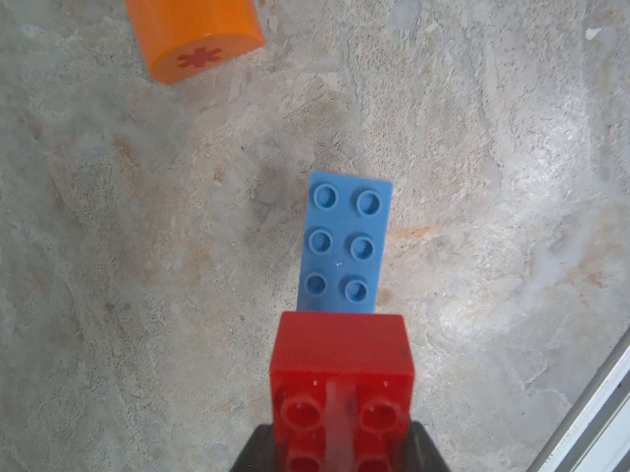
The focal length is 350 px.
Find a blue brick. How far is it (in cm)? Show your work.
Position in the image: (344, 244)
Edges: (304, 241), (383, 249)
Apparent span = √((383 - 304)² + (249 - 241)²) = 79 px
Real span ≈ 2.9 cm
Depth = focal length × real span / apparent span = 350 × 2.9 / 79 = 12.8 cm
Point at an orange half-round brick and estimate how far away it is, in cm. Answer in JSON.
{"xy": [193, 16], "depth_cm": 16.0}
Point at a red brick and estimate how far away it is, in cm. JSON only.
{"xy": [340, 347], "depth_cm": 8.4}
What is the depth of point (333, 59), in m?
0.188
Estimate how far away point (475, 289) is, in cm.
21.0
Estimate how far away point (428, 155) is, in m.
0.195
